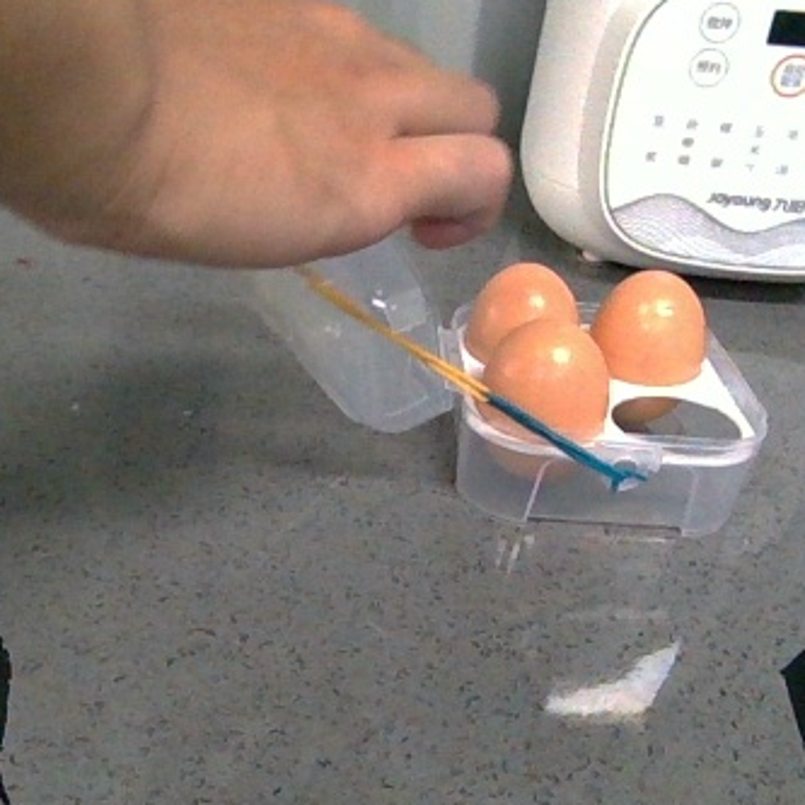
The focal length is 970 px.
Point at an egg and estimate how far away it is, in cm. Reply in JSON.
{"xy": [525, 291], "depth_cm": 34.0}
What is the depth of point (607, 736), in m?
0.248
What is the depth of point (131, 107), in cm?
17.3
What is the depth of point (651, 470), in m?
0.303
